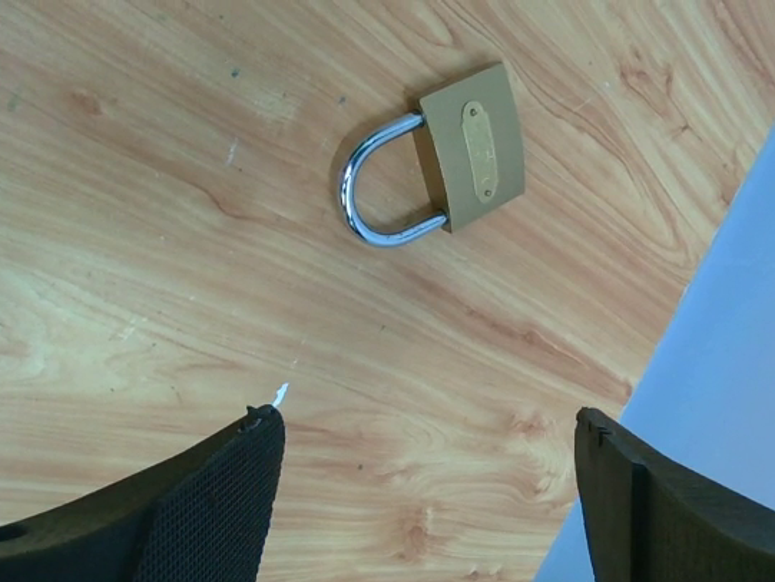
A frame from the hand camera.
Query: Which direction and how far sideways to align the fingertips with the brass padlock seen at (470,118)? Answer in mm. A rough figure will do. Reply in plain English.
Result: That's 13mm to the right.
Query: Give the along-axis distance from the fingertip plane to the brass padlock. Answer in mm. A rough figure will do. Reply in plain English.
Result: Still 179mm.
